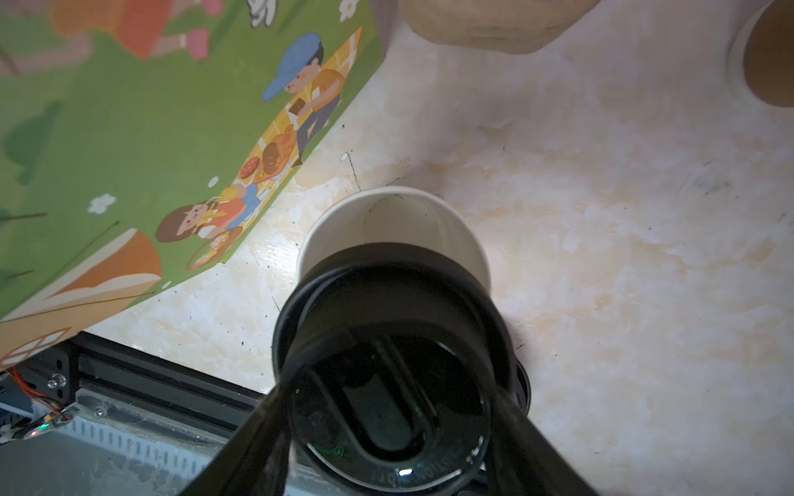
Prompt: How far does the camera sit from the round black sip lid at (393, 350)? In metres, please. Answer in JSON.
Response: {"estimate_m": 0.078}

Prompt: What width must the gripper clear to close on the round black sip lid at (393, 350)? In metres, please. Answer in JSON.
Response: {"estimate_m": 0.075}

